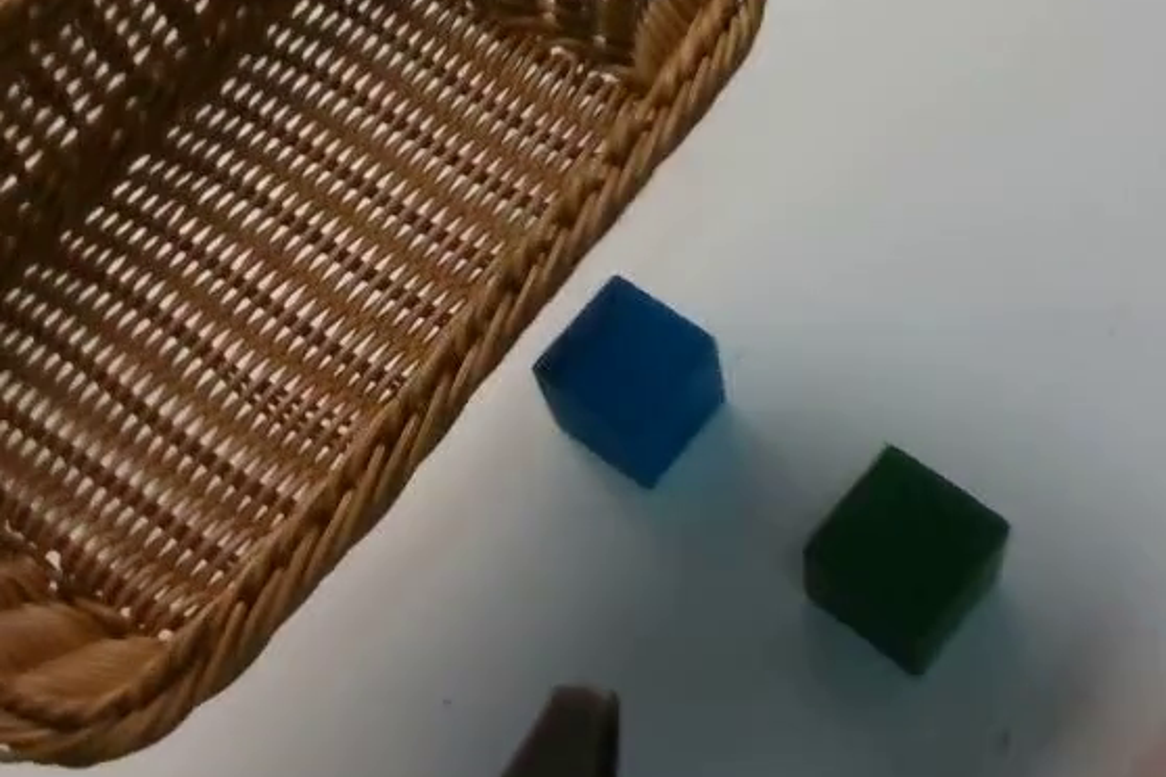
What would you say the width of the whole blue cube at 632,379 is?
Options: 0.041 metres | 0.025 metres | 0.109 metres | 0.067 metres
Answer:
0.067 metres
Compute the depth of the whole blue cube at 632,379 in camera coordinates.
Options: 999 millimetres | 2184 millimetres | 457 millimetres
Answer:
457 millimetres
